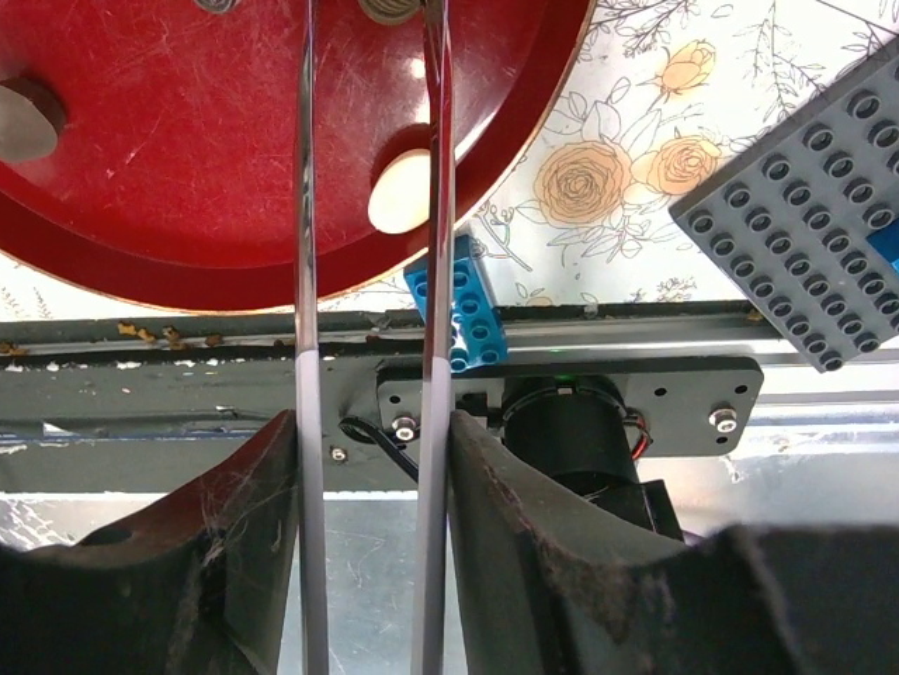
Is the strip of image to the left of the round red plate at (x=149, y=211) wider than the strip to its right?
no

To get the grey baseplate at (x=860, y=158) farther from the gripper, should someone slide it left or right in the camera image?
right

